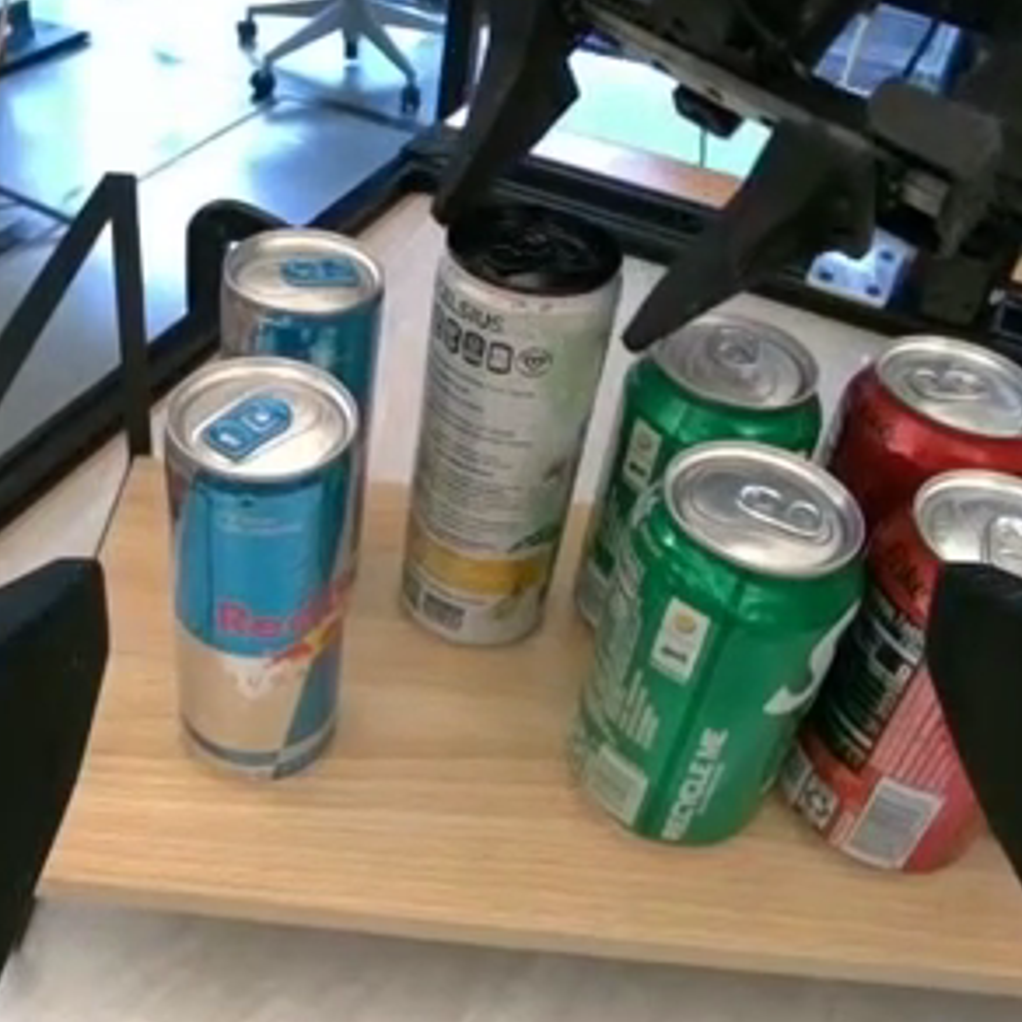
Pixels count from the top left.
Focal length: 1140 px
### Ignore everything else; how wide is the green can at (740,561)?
5.9 cm, roughly.

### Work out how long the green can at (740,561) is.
About 12.5 cm.

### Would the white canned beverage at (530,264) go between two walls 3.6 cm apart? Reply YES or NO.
NO.

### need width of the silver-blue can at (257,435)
That'd be about 4.8 cm.

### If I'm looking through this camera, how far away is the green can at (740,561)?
About 29.1 cm from the camera.

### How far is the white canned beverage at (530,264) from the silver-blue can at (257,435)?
Estimated: 10.0 cm.

